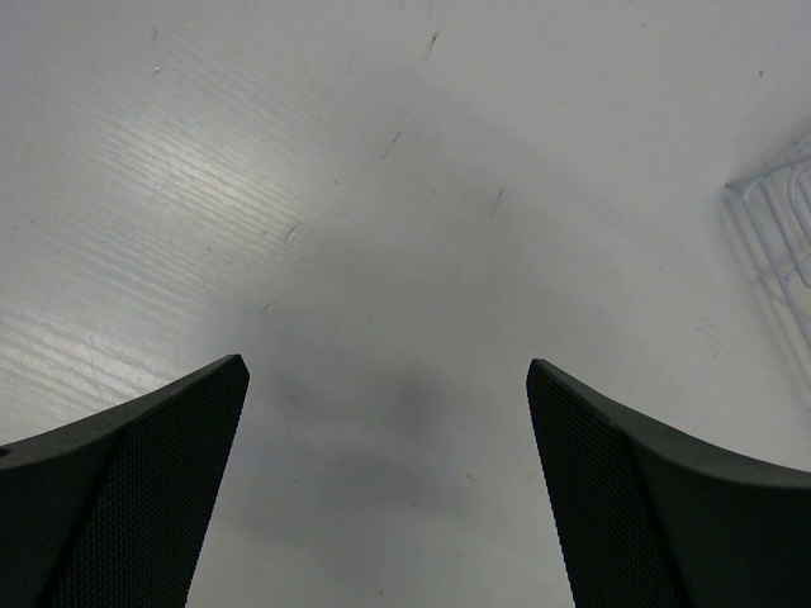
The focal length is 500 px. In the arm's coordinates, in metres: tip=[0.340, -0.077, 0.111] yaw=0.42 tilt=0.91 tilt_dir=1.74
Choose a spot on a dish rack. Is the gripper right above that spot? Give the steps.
Dish rack: at (776, 195)
Going straight down, the gripper lands at: (332, 339)
Error right in the image ≈ 0.289 m
Error up in the image ≈ 0.091 m
Image right, in the arm's axes = (cos(yaw), sin(yaw)) = (cos(0.42), sin(0.42)) = (0.913, 0.408)
Image up, in the arm's axes = (-sin(yaw), cos(yaw)) = (-0.408, 0.913)
Move = error right × image right + error up × image up = 0.289 × (0.913, 0.408) + 0.091 × (-0.408, 0.913) = (0.227, 0.201) m
Goal = tip + move = (0.340, -0.077) + (0.227, 0.201) = (0.567, 0.124) m
Distance to move = √(0.227² + 0.201²) = 0.303 m
Lined up (within 0.02 m)? 0.303 ≥ 0.02, so no
